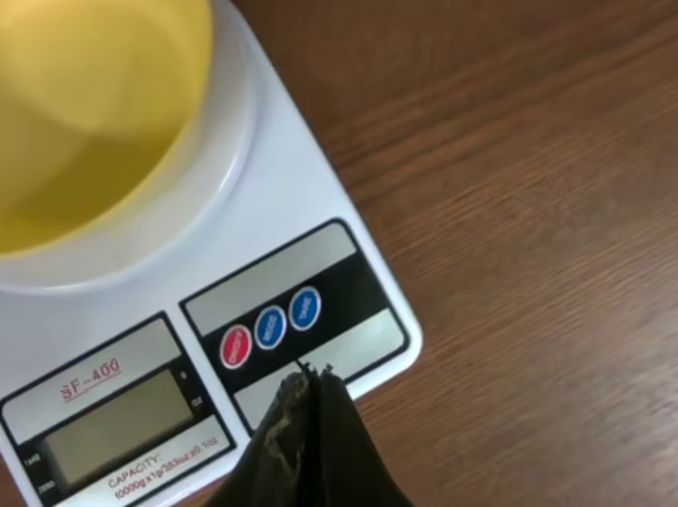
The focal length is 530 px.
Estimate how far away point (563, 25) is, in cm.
23.8
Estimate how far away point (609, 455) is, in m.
0.201
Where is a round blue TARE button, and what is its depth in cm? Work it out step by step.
Location: (307, 303)
Opposite edges: (304, 287), (304, 329)
Span in pixels = 329 - 287 = 42 px
True span ≈ 1.5 cm
Depth = focal length × true span / span in pixels = 530 × 1.5 / 42 = 18.9 cm
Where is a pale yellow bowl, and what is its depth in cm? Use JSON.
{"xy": [7, 38], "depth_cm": 19.0}
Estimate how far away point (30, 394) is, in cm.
18.6
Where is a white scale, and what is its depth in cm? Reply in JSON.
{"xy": [133, 334], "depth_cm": 19.0}
